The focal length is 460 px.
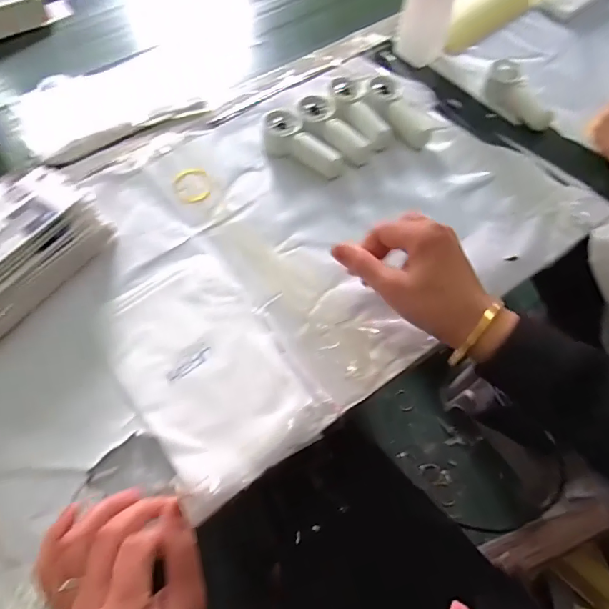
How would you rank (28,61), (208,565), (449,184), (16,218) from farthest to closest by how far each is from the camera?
(28,61) → (449,184) → (208,565) → (16,218)

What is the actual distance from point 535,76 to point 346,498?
0.633 m

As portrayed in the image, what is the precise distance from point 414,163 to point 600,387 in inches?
13.67

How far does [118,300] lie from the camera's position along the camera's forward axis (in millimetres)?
473

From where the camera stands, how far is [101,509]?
1.025ft

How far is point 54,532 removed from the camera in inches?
12.16

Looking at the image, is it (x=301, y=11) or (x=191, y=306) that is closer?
(x=191, y=306)

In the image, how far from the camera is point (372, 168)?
0.558m

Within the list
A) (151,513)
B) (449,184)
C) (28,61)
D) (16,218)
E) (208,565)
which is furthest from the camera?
(28,61)

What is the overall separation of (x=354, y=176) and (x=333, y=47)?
25.9cm

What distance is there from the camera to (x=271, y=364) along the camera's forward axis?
0.432 meters

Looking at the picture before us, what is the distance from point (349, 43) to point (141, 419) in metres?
0.592

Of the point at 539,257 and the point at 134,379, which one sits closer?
the point at 134,379

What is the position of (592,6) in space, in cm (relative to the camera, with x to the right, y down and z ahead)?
(45.2, -46.7, 72.3)

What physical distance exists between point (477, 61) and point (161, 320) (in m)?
0.540

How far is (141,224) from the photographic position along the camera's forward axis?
0.517 metres

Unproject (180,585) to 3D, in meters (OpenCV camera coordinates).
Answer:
(-0.081, 0.183, 0.301)

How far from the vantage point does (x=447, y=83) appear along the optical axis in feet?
2.090

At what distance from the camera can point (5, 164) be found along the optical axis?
0.582 m

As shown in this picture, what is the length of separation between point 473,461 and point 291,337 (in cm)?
82.8

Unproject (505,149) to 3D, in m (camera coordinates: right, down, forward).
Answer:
(0.250, -0.193, 0.574)

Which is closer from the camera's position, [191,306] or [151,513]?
[151,513]

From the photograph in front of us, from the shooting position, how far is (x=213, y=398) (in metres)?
0.419
